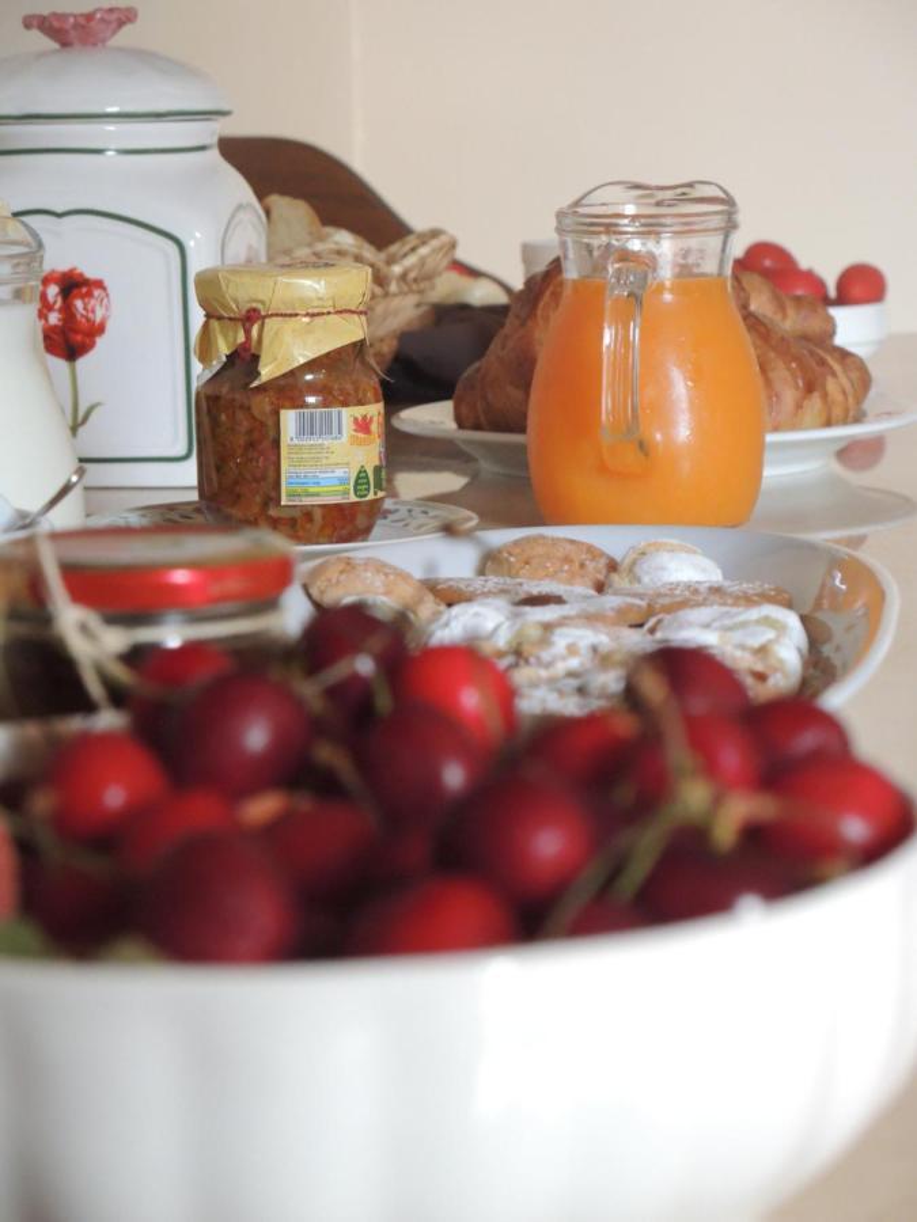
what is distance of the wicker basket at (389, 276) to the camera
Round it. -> About 155 cm
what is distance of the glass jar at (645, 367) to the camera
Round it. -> About 113 cm
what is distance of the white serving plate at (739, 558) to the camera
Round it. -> About 104 cm
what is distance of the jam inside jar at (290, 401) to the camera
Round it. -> About 110 cm
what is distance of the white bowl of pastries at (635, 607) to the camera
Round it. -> About 94 cm
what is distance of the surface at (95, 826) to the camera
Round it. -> About 66 cm
